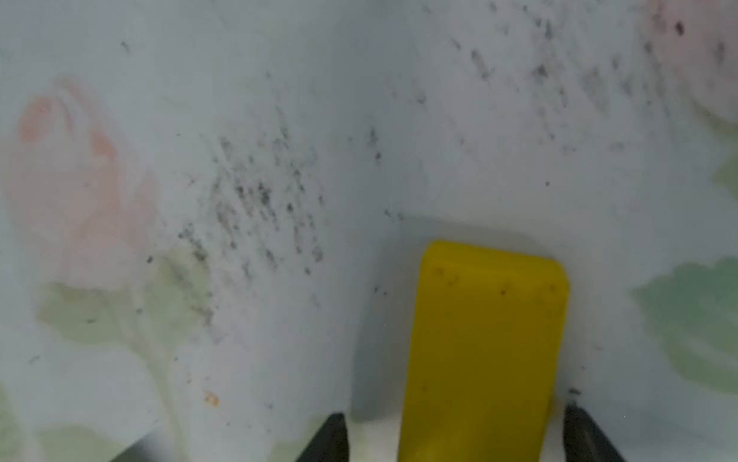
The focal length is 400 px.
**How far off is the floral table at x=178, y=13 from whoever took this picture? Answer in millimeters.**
99 millimeters or so.

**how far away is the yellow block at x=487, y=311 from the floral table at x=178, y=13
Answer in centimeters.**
Best guess: 9.5 centimeters.

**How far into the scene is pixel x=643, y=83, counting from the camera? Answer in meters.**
It's 0.073 meters away.

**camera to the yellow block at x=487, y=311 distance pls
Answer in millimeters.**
Its depth is about 79 millimeters.

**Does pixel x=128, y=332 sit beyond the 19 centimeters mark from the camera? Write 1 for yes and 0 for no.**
0

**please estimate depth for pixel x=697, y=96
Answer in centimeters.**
7.0 centimeters from the camera.

